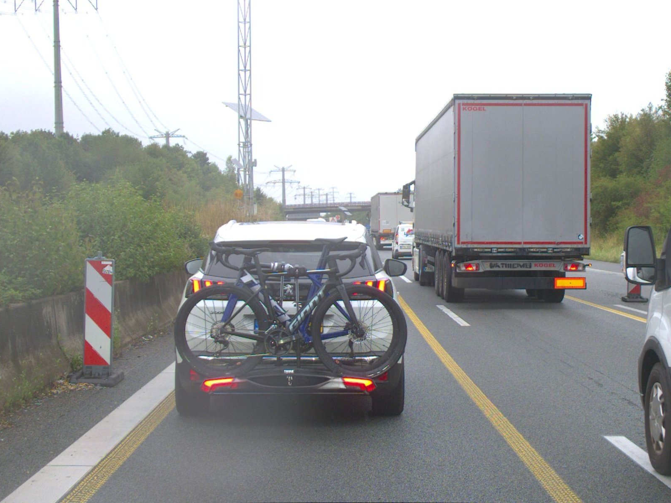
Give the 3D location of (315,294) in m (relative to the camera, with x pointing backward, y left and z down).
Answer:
(-10.46, 0.15, 0.31)

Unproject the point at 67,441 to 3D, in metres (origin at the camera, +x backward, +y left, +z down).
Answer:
(-10.22, 1.90, 1.34)

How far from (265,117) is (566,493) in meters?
53.5

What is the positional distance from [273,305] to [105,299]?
13.0 ft

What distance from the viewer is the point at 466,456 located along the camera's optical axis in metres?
9.59

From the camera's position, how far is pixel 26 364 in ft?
41.2

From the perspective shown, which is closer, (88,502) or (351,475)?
(88,502)

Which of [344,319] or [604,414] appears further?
[604,414]

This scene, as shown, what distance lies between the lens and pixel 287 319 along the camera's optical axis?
402 inches

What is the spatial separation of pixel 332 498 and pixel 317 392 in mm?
1824

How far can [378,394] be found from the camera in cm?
999

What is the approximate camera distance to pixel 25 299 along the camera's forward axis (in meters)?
12.4

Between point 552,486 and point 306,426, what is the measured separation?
227 cm

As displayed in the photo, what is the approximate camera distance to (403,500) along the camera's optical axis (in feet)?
26.5

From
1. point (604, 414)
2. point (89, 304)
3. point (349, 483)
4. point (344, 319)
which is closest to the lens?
point (349, 483)

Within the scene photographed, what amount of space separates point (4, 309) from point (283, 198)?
53.0 metres

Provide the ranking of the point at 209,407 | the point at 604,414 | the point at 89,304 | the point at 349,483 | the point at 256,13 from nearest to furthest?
the point at 349,483 < the point at 209,407 < the point at 604,414 < the point at 89,304 < the point at 256,13

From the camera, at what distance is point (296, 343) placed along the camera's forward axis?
9966 mm

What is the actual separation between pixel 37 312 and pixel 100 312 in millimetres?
854

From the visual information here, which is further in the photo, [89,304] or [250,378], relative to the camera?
[89,304]

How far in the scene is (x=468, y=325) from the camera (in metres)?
22.3

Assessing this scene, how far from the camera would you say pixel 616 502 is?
7955mm

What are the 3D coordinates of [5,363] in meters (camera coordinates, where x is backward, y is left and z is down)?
(-11.45, 2.62, 0.89)
